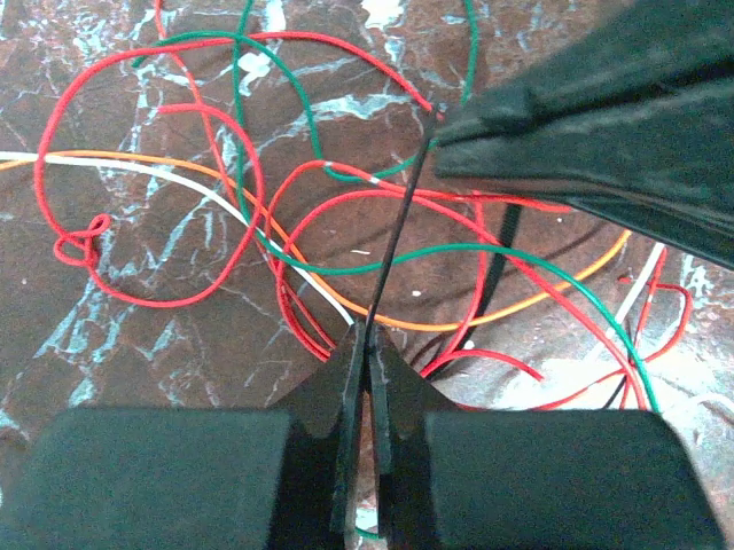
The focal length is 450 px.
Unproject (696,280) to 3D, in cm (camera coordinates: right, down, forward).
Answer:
(11.1, 0.1, 15.0)

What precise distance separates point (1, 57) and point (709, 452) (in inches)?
10.87

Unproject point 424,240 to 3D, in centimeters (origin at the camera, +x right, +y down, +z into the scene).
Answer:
(1.9, -1.2, 15.1)

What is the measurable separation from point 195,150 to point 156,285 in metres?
0.048

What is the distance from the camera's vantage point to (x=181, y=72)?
0.153 meters

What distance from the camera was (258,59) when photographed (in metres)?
0.153

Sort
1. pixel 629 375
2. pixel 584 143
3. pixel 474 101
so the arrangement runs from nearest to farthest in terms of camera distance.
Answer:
pixel 584 143 < pixel 474 101 < pixel 629 375

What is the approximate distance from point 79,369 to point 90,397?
0.033 feet

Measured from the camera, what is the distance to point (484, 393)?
15.0cm

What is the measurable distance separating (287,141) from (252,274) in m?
0.047

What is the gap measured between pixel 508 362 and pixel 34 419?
0.163 m

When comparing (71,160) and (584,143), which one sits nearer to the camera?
(584,143)

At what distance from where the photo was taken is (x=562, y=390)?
0.150 metres

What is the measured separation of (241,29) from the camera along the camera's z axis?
0.153 meters

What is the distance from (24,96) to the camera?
0.154 m

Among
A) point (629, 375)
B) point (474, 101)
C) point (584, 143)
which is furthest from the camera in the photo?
point (629, 375)

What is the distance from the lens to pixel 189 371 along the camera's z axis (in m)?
0.152

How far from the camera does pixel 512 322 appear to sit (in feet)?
0.493

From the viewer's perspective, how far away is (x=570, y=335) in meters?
0.150

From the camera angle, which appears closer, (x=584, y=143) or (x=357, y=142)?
(x=584, y=143)

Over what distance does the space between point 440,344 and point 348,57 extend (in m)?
0.102

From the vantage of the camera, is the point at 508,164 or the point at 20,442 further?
the point at 20,442

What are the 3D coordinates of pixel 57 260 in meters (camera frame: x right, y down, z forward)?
(-0.107, -0.005, 0.153)
